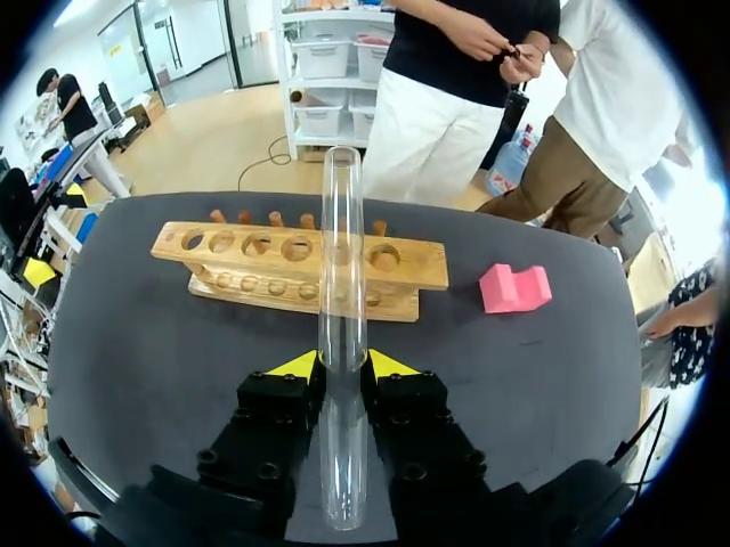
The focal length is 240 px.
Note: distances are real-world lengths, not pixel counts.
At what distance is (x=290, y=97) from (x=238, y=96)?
189.9 centimetres

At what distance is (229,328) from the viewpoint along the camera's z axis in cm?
21.2

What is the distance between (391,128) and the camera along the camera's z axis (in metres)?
0.517

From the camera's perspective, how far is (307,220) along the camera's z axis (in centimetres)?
18.7

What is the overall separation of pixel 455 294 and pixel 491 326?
55 mm

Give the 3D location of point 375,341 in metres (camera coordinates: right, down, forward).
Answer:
(0.023, 0.070, 0.215)

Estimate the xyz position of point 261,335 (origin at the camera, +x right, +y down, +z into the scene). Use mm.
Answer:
(-85, 66, 212)

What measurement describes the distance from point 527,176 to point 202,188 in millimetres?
1803

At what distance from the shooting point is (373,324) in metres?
0.223

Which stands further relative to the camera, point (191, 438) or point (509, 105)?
point (509, 105)

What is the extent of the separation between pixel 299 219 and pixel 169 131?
3003mm

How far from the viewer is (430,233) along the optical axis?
28.0 centimetres

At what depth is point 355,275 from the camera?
103 millimetres

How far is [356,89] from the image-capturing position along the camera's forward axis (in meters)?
1.251

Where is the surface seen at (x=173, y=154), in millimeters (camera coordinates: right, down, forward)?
(-1645, -1039, 1617)

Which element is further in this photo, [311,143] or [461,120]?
[311,143]

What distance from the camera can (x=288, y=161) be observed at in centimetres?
147.9

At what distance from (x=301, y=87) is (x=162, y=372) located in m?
1.374

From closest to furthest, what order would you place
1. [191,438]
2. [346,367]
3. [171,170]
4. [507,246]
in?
[346,367], [191,438], [507,246], [171,170]

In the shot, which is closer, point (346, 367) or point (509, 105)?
point (346, 367)

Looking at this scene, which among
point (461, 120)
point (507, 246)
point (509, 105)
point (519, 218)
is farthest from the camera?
point (509, 105)

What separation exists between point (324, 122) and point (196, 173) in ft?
3.394

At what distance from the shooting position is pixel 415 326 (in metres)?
0.223
